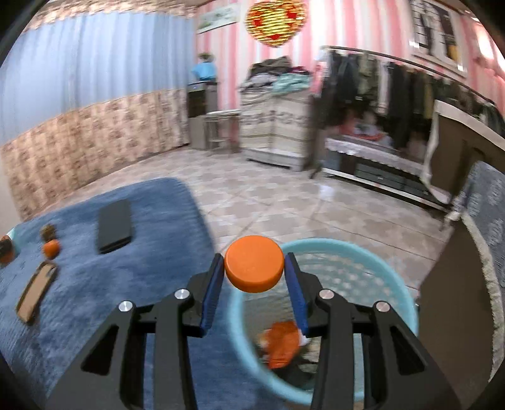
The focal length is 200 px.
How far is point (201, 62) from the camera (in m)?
2.257
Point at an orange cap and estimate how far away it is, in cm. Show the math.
Location: (253, 267)
Edge pixels: (224, 264), (284, 264)
Span in pixels = 284 − 224 = 60 px
True span ≈ 3.5 cm
Distance from the camera = focal length × true span ÷ span in pixels = 200 × 3.5 ÷ 60 = 11.7 cm
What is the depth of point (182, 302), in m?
0.068
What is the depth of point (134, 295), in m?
0.199
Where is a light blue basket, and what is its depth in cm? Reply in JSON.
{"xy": [394, 284], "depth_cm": 21.5}
